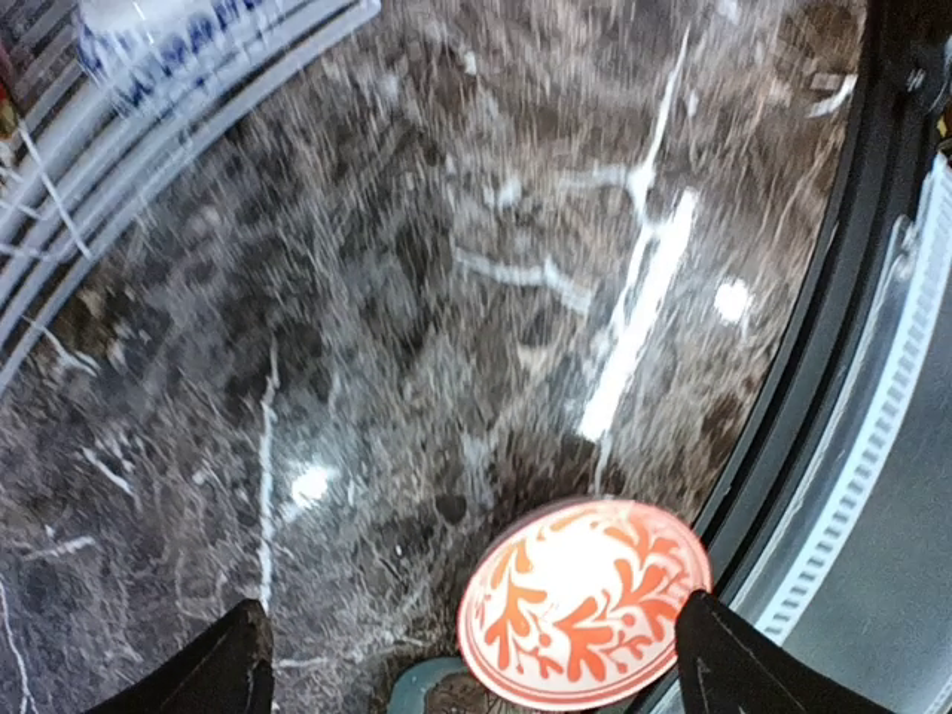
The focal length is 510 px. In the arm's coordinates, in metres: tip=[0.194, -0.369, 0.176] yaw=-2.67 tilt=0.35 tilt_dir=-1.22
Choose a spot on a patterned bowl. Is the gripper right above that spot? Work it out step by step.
Patterned bowl: at (573, 601)
Going straight down, the gripper lands at: (459, 448)
Error right in the picture ≈ 0.048 m
Error up in the picture ≈ -0.063 m
Picture right, in the arm's axes = (cos(yaw), sin(yaw)) = (cos(-2.67), sin(-2.67)) = (-0.891, -0.454)
Picture up, in the arm's axes = (-sin(yaw), cos(yaw)) = (0.454, -0.891)
Move = error right × picture right + error up × picture up = 0.048 × (-0.891, -0.454) + (-0.063) × (0.454, -0.891) = (-0.071, 0.034) m
Goal = tip + move = (0.194, -0.369) + (-0.071, 0.034) = (0.123, -0.335) m
Length of the move = √((-0.071)² + 0.034²) = 0.079 m
Lined up (within 0.02 m)? 0.079 ≥ 0.02, so no
